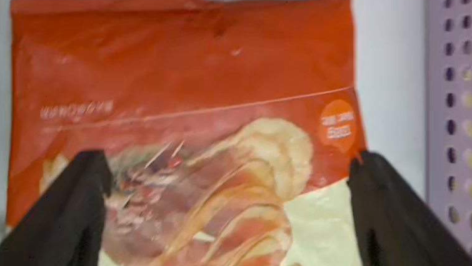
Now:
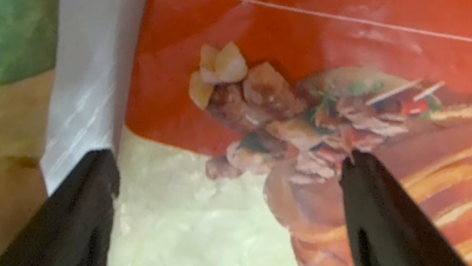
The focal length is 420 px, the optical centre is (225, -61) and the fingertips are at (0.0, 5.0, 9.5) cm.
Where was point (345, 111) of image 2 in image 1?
[135, 175]
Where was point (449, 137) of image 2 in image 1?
[204, 174]
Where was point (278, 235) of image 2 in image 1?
out of view
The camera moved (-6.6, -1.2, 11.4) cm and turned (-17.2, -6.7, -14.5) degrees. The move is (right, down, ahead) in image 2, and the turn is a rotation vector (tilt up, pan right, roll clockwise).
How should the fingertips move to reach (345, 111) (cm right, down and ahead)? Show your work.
Match in image 1: (135, 175)
Lens distortion: small
Corrected for the turn = (135, 175) rotated by (17.2, 6.7, 14.5) degrees = (157, 7)
Parallax in x = 157 - 345 = -188 px
Pixels from centre = 157 - 225 = -68 px
Depth = (focal length * move right - pixels from centre * move ahead) / parallax = (420 * (-6.6) - (-68) * 11.4) / (-188) = (-2772 - (-775.2)) / (-188) = -1996.8 / (-188) = 10.6 cm
Right of the camera ~ 3.0 cm
Down from the camera ~ 4.1 cm
Offset = (right, down, depth) - fingertips = (3.0, 4.1, 10.6) - (0.0, 5.0, 9.5) = (3.0, -0.9, 1.1) cm
Between the fingers? maybe
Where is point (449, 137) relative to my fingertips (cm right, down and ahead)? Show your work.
Match in image 1: (204, 174)
Lens distortion: small
Corrected for the turn = (204, 174) rotated by (17.2, 6.7, 14.5) degrees = (216, 24)
Parallax in x = 216 - 449 = -233 px
Pixels from centre = 216 - 225 = -9 px
Depth = (focal length * move right - pixels from centre * move ahead) / parallax = (420 * (-6.6) - (-9) * 11.4) / (-233) = (-2772 - (-102.6)) / (-233) = -2669.4 / (-233) = 11.5 cm
Right of the camera ~ 6.1 cm
Down from the camera ~ 5.1 cm
Offset = (right, down, depth) - fingertips = (6.1, 5.1, 11.5) - (0.0, 5.0, 9.5) = (6.1, 0.1, 2.0) cm
Between the fingers? no
